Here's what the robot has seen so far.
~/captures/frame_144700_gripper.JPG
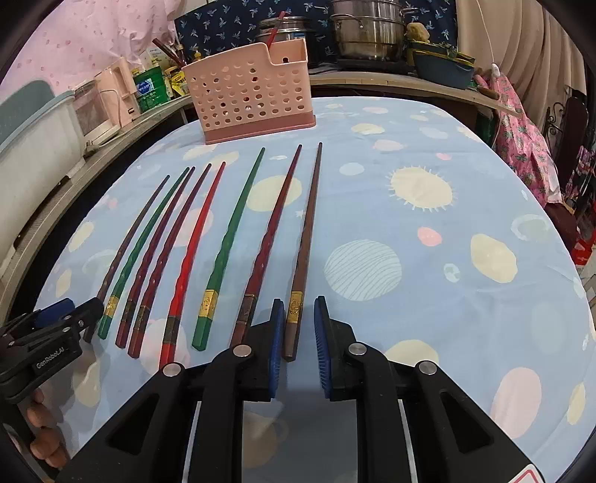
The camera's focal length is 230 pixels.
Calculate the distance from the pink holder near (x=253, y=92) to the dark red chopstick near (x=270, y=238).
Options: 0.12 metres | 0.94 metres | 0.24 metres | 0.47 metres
0.24 metres
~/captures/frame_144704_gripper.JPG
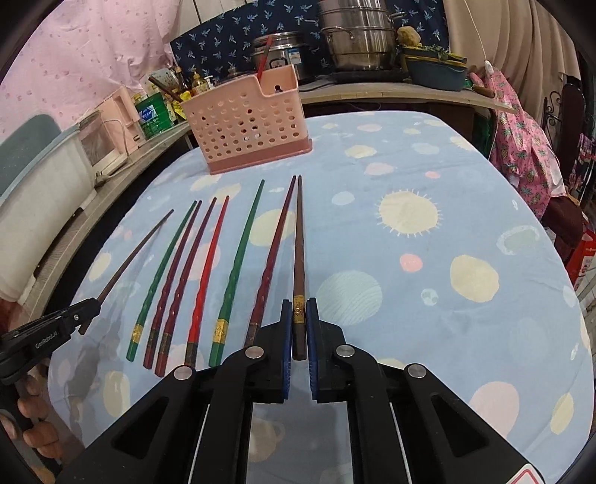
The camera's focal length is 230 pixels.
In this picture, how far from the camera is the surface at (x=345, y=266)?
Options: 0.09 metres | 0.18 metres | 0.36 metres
0.18 metres
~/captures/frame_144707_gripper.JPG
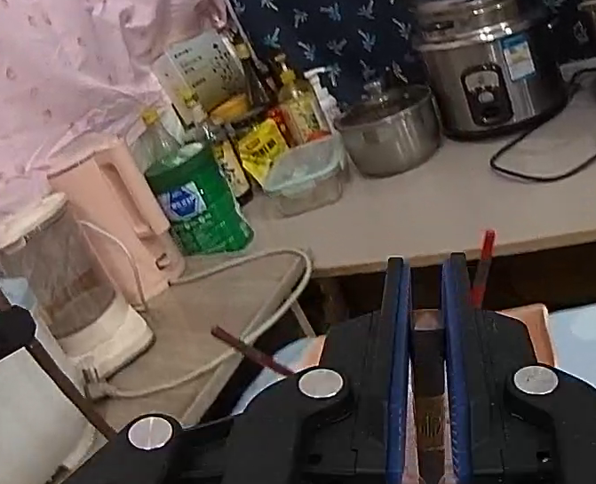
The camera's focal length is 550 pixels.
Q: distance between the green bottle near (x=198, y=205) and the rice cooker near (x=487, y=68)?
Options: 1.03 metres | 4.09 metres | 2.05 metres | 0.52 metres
0.52 metres
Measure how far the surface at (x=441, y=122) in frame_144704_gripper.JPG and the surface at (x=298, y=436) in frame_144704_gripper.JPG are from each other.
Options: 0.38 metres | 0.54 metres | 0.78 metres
0.54 metres
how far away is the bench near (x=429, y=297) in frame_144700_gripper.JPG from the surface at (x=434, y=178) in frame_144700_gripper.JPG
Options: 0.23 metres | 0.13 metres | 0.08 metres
0.13 metres
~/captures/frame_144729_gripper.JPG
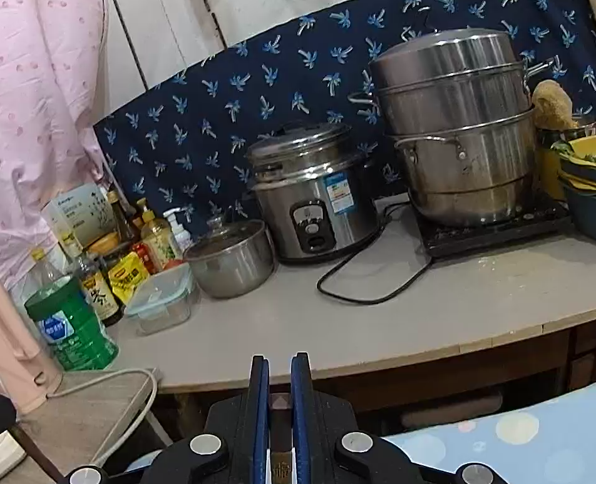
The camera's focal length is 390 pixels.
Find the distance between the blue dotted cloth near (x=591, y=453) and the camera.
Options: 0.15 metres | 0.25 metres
0.25 metres
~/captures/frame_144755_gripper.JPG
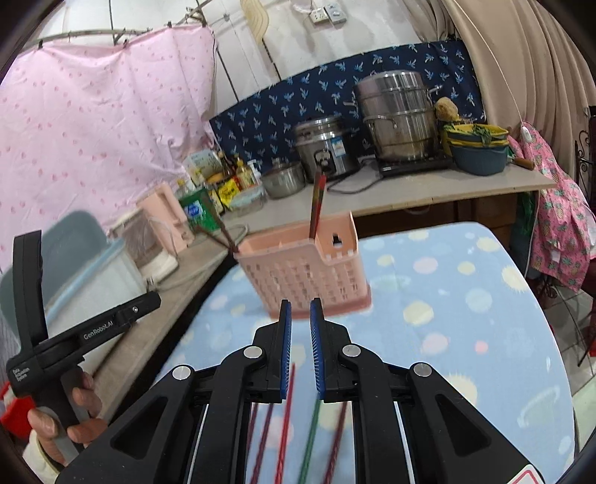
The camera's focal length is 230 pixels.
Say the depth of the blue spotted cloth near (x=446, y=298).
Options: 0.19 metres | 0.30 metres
0.30 metres
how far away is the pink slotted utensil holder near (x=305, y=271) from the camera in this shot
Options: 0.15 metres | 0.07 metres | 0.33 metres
0.33 metres
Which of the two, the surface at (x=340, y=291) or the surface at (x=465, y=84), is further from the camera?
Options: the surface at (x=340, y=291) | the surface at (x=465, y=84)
the surface at (x=465, y=84)
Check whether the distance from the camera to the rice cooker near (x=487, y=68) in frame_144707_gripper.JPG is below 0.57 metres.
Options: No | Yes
No
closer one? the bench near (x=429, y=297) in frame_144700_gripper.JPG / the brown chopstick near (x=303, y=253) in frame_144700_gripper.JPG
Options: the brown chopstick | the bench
the bench
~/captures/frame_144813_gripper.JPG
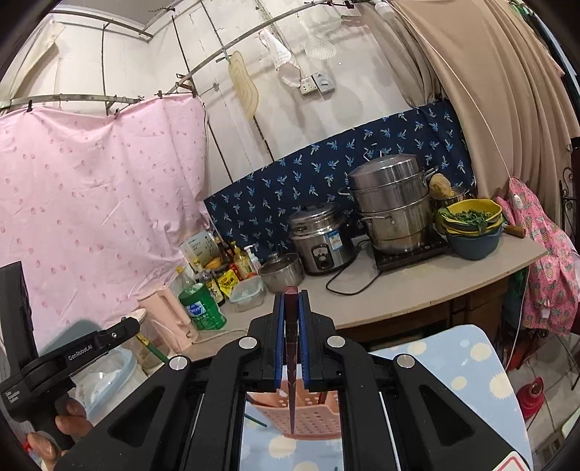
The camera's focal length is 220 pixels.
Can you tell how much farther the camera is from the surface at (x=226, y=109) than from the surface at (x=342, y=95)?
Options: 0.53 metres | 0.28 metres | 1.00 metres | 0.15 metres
0.15 metres
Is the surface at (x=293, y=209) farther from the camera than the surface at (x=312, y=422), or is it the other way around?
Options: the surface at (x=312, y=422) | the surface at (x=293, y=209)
the surface at (x=293, y=209)
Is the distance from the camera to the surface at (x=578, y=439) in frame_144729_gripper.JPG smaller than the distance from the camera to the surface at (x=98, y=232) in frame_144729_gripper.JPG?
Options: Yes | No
Yes
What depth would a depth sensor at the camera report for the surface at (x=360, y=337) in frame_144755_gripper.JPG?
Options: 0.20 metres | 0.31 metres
0.31 metres
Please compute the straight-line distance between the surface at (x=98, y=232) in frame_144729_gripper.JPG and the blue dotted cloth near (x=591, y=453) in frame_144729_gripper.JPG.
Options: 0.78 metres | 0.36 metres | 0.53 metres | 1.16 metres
1.16 metres
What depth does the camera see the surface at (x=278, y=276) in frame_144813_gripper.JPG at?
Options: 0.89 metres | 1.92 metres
0.89 metres
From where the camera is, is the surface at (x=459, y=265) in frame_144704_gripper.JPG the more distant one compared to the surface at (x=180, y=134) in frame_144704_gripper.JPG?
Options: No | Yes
No
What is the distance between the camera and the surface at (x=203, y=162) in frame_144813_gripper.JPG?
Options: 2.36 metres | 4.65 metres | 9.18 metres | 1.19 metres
1.19 metres
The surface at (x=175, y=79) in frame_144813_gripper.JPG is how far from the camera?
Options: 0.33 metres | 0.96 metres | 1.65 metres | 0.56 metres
0.96 metres
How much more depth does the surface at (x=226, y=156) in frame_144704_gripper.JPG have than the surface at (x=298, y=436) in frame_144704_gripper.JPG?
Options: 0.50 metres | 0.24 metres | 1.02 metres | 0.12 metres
0.24 metres
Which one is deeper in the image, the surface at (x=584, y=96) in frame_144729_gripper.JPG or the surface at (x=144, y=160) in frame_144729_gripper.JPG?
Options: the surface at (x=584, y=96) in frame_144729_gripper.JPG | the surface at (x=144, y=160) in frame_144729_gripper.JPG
the surface at (x=144, y=160) in frame_144729_gripper.JPG
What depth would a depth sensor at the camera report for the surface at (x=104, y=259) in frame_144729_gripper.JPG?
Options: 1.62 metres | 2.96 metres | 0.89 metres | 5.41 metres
0.89 metres
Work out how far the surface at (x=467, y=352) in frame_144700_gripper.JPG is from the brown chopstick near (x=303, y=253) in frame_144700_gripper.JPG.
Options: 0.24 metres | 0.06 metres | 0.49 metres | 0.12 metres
0.12 metres
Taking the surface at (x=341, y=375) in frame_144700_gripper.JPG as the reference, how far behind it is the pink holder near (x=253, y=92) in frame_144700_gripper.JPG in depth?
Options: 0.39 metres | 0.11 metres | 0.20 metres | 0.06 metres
0.20 metres
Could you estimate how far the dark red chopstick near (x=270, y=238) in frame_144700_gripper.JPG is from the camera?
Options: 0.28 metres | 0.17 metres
0.17 metres
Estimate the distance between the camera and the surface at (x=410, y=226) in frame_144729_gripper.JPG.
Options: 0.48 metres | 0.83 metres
0.83 metres
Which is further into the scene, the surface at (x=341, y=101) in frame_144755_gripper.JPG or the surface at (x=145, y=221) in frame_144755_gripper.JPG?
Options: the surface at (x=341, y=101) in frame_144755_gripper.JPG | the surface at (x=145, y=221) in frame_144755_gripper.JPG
the surface at (x=341, y=101) in frame_144755_gripper.JPG
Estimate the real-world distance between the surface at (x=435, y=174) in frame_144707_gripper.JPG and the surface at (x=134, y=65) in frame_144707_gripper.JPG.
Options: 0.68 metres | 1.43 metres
0.68 metres
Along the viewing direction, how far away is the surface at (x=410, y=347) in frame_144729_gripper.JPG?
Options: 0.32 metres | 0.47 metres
0.47 metres
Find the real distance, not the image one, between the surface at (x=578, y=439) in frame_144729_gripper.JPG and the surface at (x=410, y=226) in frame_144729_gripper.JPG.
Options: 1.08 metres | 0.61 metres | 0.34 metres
0.61 metres
